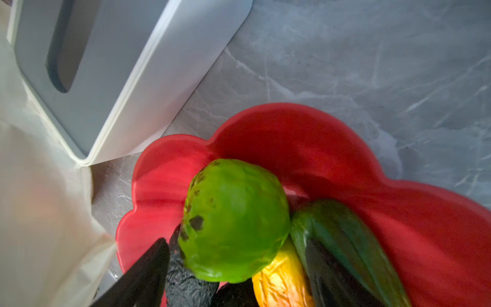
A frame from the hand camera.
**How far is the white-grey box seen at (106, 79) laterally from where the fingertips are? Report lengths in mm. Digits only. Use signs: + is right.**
-84

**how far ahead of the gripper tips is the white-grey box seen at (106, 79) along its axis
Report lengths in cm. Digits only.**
5.7

